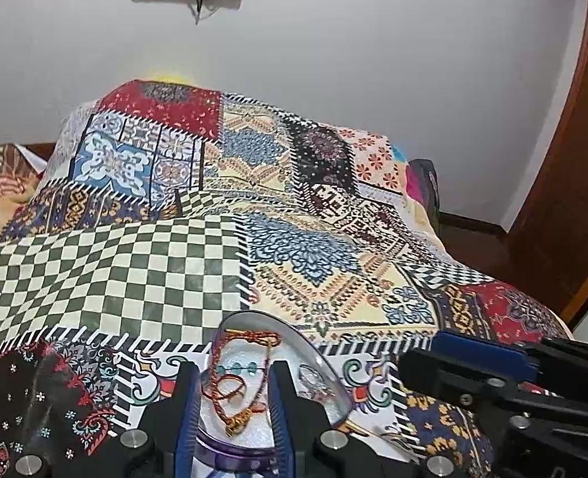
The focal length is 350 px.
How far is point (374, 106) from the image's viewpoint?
1501 mm

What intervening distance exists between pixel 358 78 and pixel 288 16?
40.0 centimetres

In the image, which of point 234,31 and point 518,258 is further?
point 518,258

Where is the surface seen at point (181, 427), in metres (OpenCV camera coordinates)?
(-0.028, 0.048, 0.077)

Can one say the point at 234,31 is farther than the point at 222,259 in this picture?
Yes

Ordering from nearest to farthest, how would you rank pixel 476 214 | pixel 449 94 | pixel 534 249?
pixel 449 94, pixel 534 249, pixel 476 214

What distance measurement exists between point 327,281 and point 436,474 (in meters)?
0.232

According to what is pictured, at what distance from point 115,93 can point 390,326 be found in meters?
0.635

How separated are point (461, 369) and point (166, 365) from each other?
6.91 inches

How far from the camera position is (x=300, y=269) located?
295mm

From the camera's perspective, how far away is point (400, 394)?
245 millimetres

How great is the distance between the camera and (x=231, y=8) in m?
1.130

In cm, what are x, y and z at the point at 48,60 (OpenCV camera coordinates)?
(-93.4, -77.4, 102.8)

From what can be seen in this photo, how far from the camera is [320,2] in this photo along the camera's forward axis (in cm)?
117.9

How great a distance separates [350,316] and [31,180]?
2.686 ft

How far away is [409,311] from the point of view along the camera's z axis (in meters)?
0.297

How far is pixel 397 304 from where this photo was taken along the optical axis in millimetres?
304

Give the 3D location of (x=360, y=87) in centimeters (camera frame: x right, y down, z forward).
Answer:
(30.9, -66.8, 143.8)

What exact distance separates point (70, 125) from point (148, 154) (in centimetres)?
17.2

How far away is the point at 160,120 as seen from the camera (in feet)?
1.925

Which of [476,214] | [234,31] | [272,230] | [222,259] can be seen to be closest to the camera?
[222,259]

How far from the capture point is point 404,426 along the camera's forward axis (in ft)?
0.746
